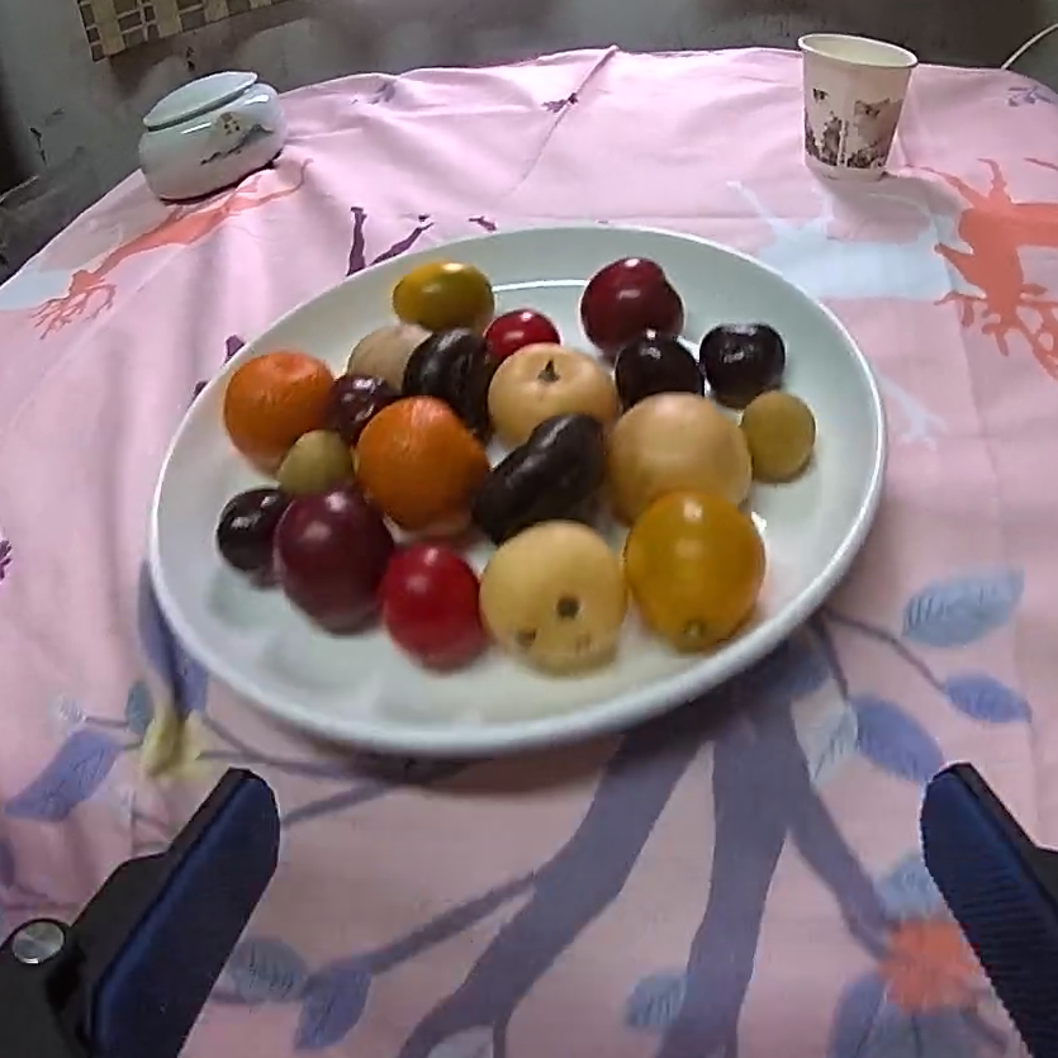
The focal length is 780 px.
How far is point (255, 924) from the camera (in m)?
0.178
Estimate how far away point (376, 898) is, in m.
0.184
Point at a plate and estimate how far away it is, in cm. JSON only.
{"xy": [350, 689], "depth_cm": 21.5}
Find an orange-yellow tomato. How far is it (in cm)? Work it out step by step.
Pixel: (694, 564)
Edge pixels: (643, 617), (746, 515)
Apparent size = √((746 − 643)² + (617 − 515)²) = 145 px
Real size ≈ 3.8 cm
Depth = focal length × real size ÷ apparent size = 780 × 3.8 ÷ 145 = 20.4 cm
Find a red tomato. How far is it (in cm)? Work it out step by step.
Pixel: (427, 592)
Edge pixels: (423, 544), (439, 669)
Apparent size = √((439 − 423)² + (669 − 544)²) = 126 px
Real size ≈ 3.5 cm
Depth = focal length × real size ÷ apparent size = 780 × 3.5 ÷ 126 = 21.7 cm
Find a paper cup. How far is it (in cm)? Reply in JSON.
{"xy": [857, 77], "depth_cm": 36.6}
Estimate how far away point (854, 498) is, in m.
0.217
